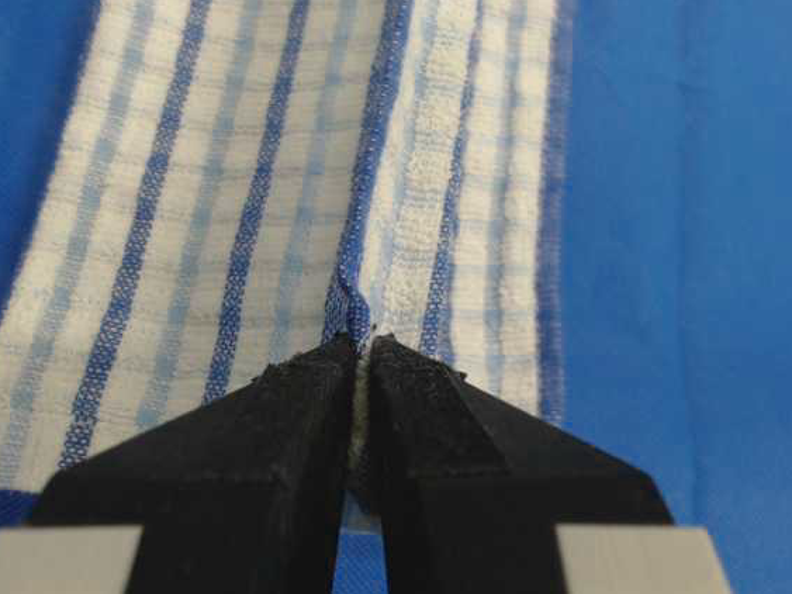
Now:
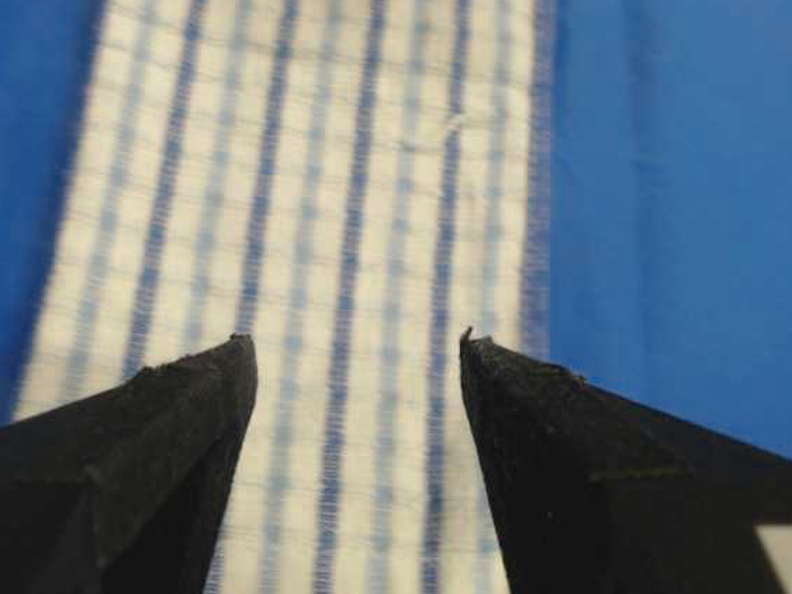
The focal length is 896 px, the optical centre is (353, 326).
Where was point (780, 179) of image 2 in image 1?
out of view
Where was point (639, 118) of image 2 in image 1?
[682, 30]
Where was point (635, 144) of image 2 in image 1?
[677, 56]
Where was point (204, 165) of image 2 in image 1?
[223, 47]
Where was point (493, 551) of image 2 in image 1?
hidden
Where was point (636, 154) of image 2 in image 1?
[678, 66]
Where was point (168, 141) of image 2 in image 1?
[185, 19]
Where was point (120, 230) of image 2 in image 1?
[130, 109]
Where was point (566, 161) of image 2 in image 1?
[605, 68]
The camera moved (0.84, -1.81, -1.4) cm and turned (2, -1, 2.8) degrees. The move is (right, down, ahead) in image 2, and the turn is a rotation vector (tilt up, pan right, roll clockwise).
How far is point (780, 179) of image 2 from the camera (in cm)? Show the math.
Same point in image 1: out of view, so can't triangulate
Depth by eye ~ 27.8 cm
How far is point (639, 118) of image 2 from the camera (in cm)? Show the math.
Same point in image 1: (682, 30)
Lens distortion: small
With the camera's turn undone = (682, 30) rotated by (-2, 1, -2.8) degrees = (682, 47)
Disparity in y = 47 - 118 = -71 px
Pixels from centre = 47 - 326 = -279 px
Depth = (focal length * move down - pixels from centre * move ahead) / disparity = (896 * (-1.81) - (-279) * (-1.4)) / (-71) = (-1621.76 - 390.6) / (-71) = -2012.36 / (-71) = 28.3 cm
